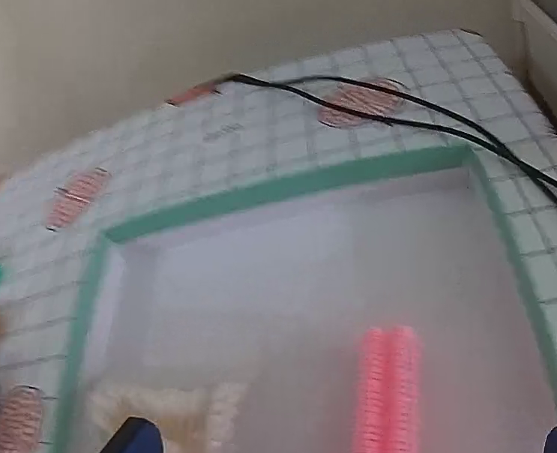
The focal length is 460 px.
Input: What's the distance from my viewpoint to the spot at (x=261, y=148)?
Output: Around 330mm.
Input: What's the distance from my viewpoint to the spot at (x=462, y=340)?
Output: Roughly 185mm.
Input: Find the depth of the spot at (x=231, y=314).
Output: The spot at (x=231, y=314) sits about 235mm away.
Input: Is it the spot at (x=377, y=313) or the spot at (x=6, y=127) that's closer to the camera?
Output: The spot at (x=377, y=313), by the look of it.
Input: Which sits further from the lens, the spot at (x=445, y=302) or the spot at (x=51, y=19)?
Output: It would be the spot at (x=51, y=19).
